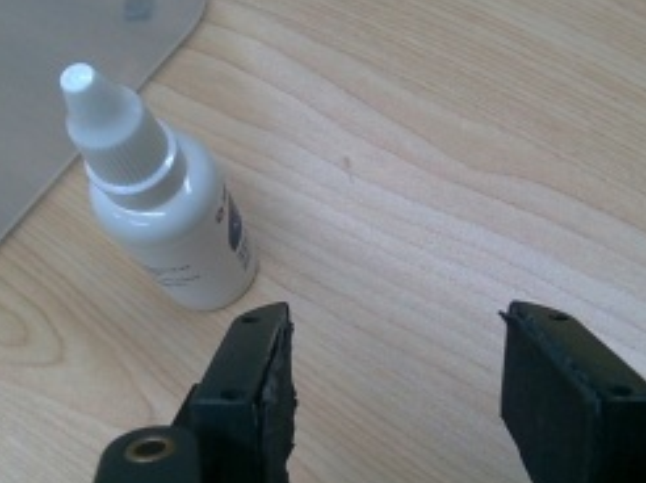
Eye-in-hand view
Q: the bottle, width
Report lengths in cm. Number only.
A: 3.0
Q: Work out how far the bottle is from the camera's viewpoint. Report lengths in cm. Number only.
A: 12.7
